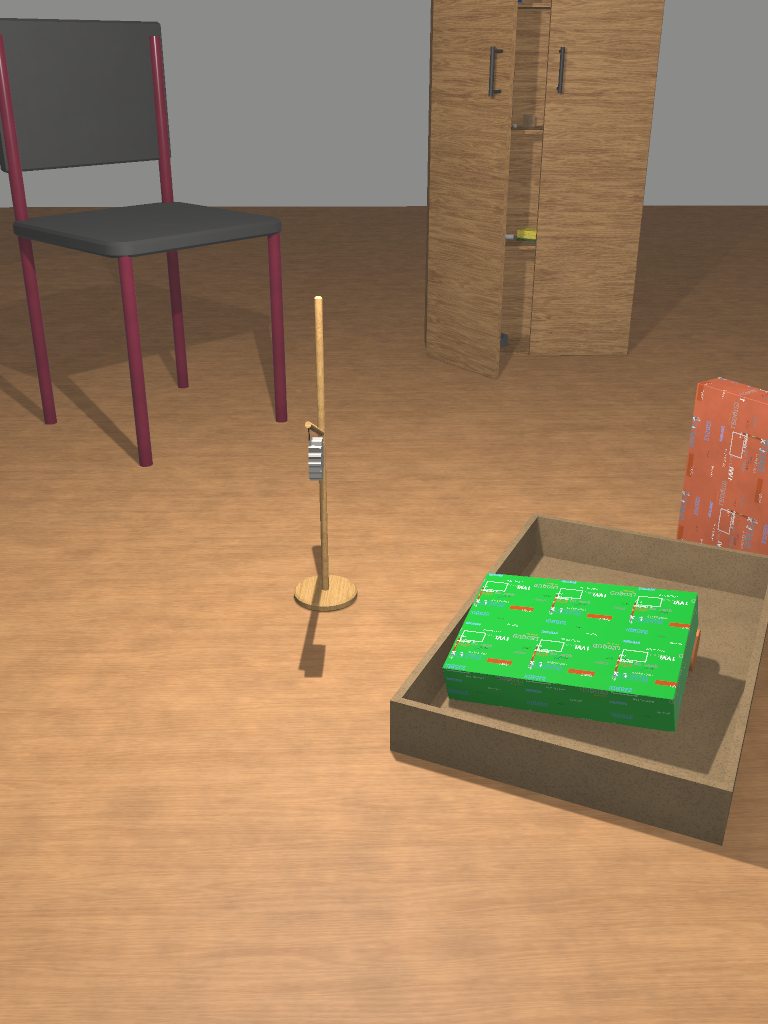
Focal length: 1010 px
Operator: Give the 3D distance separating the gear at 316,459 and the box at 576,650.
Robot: 42 centimeters
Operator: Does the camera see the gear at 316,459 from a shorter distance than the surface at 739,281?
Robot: Yes
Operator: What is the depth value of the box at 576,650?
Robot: 130 centimeters
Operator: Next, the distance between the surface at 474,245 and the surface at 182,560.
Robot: 130 centimeters
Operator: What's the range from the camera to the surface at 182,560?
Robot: 172 centimeters
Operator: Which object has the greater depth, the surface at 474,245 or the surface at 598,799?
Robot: The surface at 474,245
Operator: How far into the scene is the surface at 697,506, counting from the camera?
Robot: 170 centimeters
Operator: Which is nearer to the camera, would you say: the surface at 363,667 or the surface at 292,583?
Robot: The surface at 363,667
